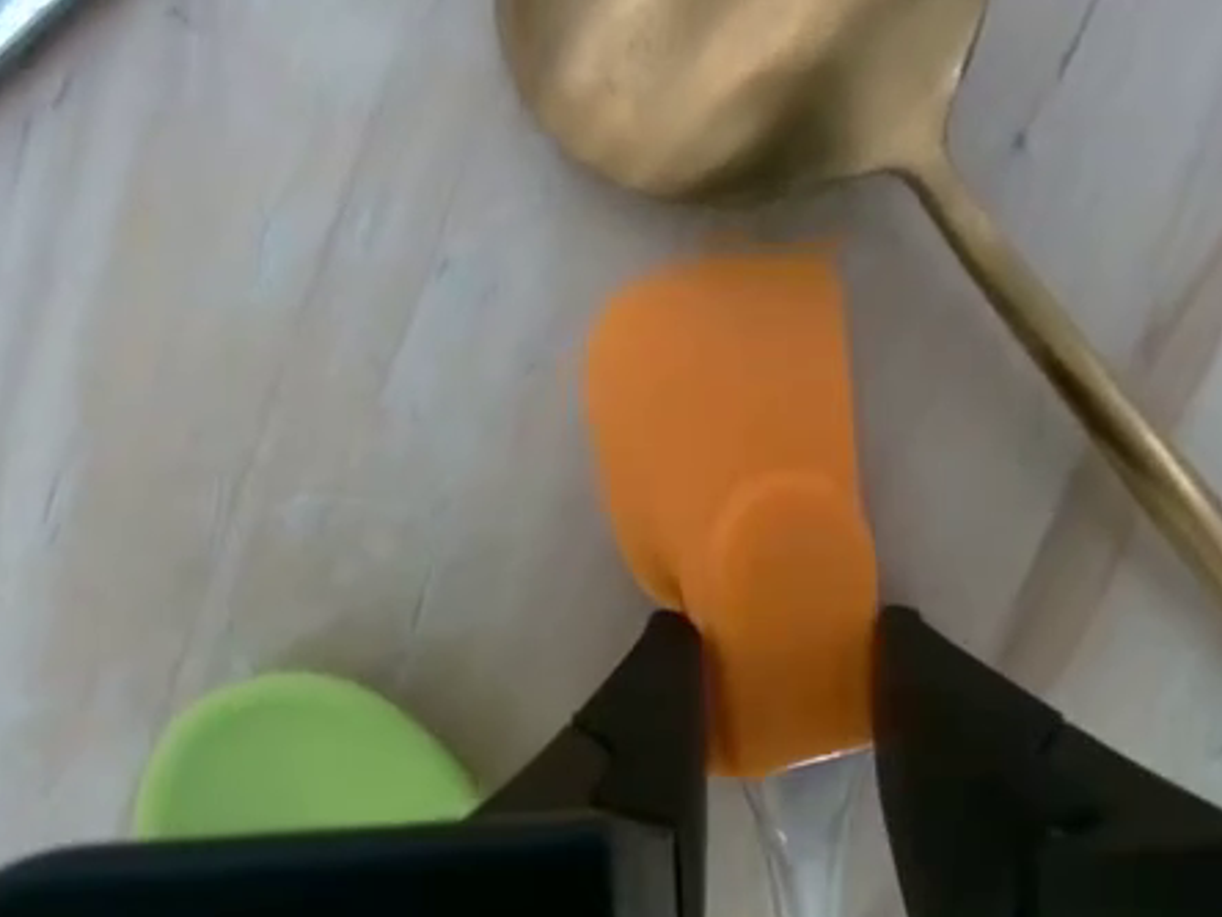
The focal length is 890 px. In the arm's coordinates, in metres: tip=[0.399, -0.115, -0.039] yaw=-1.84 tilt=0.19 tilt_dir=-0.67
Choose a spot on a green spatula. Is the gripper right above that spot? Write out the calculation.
Green spatula: pixel (293, 764)
Going straight down, the gripper lands at: (788, 644)
Gap right in the picture ≈ -0.060 m
Gap up in the picture ≈ -0.015 m
Picture right, in the arm's axes = (cos(yaw), sin(yaw)) = (cos(-1.84), sin(-1.84)) = (-0.266, -0.964)
Picture up, in the arm's axes = (-sin(yaw), cos(yaw)) = (0.964, -0.266)
Move = gap right * picture right + gap up * picture up = -0.060 * (-0.266, -0.964) + (-0.015) * (0.964, -0.266) = (0.002, 0.062) m
Goal = tip + move = (0.399, -0.115) + (0.002, 0.062) = (0.401, -0.053) m
Length of the move = sqrt(0.002^2 + 0.062^2) = 0.062 m
Lined up (within 0.02 m)? 0.062 >= 0.02, so no
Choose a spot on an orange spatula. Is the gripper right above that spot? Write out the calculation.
Orange spatula: pixel (741, 546)
Going straight down, the gripper lands at: (788, 644)
Gap right in the picture ≈ -0.006 m
Gap up in the picture ≈ 0.014 m
Picture right, in the arm's axes = (cos(yaw), sin(yaw)) = (cos(-1.84), sin(-1.84)) = (-0.266, -0.964)
Picture up, in the arm's axes = (-sin(yaw), cos(yaw)) = (0.964, -0.266)
Move = gap right * picture right + gap up * picture up = -0.006 * (-0.266, -0.964) + 0.014 * (0.964, -0.266) = (0.015, 0.002) m
Goal = tip + move = (0.399, -0.115) + (0.015, 0.002) = (0.414, -0.113) m
Length of the move = sqrt(0.015^2 + 0.002^2) = 0.015 m
Lined up (within 0.02 m)? 0.015 < 0.02, so yes
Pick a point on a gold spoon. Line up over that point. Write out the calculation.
Gold spoon: pixel (741, 81)
Going straight down, the gripper lands at: (788, 644)
Gap right in the picture ≈ -0.006 m
Gap up in the picture ≈ 0.064 m
Picture right, in the arm's axes = (cos(yaw), sin(yaw)) = (cos(-1.84), sin(-1.84)) = (-0.266, -0.964)
Picture up, in the arm's axes = (-sin(yaw), cos(yaw)) = (0.964, -0.266)
Move = gap right * picture right + gap up * picture up = -0.006 * (-0.266, -0.964) + 0.064 * (0.964, -0.266) = (0.063, -0.011) m
Goal = tip + move = (0.399, -0.115) + (0.063, -0.011) = (0.462, -0.126) m
Length of the move = sqrt(0.063^2 + (-0.011)^2) = 0.064 m
Already lined up (within 0.02 m)? 0.064 >= 0.02, so no
